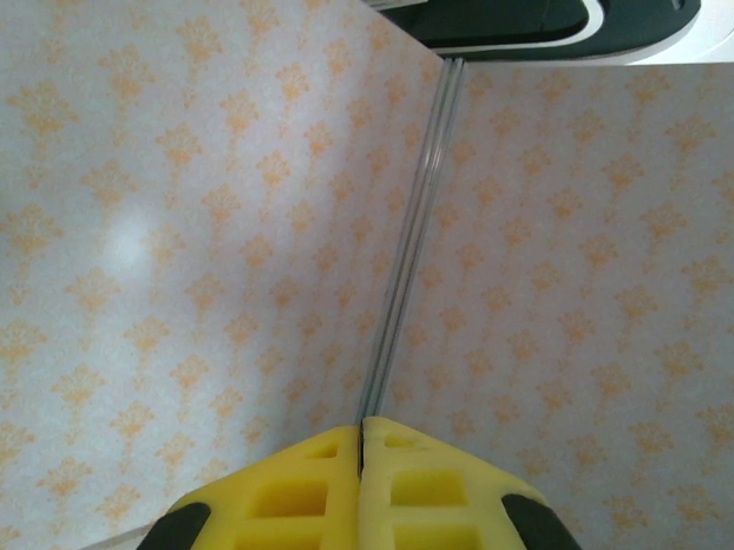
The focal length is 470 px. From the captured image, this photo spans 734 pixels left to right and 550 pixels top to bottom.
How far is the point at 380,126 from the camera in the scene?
804mm

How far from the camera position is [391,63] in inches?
30.61

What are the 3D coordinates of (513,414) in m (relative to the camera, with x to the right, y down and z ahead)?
(0.254, 0.241, 0.803)

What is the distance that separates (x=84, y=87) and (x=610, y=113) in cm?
71.1

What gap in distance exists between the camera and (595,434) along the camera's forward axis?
72.0 centimetres

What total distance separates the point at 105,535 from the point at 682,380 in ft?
2.728

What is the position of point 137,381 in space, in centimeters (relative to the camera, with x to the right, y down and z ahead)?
(-30.3, 14.1, 60.7)

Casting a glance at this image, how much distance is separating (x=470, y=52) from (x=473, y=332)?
3143mm

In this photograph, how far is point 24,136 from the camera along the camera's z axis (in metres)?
0.447

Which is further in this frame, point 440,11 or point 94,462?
point 440,11

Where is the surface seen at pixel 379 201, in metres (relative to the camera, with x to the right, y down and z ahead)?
(0.023, -0.136, 0.855)

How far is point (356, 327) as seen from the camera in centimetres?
91.1

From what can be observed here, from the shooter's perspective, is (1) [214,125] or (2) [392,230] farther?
(2) [392,230]

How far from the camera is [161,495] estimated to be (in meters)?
0.682

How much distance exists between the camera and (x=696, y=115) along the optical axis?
63.8 cm

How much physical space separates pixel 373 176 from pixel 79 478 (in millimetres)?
624

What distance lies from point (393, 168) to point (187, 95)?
405 mm

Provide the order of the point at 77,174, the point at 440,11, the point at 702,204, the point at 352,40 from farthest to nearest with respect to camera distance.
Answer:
the point at 440,11 → the point at 352,40 → the point at 702,204 → the point at 77,174

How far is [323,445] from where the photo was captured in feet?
0.265

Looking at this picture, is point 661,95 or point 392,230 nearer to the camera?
point 661,95

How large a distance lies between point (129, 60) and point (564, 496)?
0.859 m

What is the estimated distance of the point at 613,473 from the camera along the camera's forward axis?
27.60 inches

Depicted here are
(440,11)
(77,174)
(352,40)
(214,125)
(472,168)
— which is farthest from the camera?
(440,11)
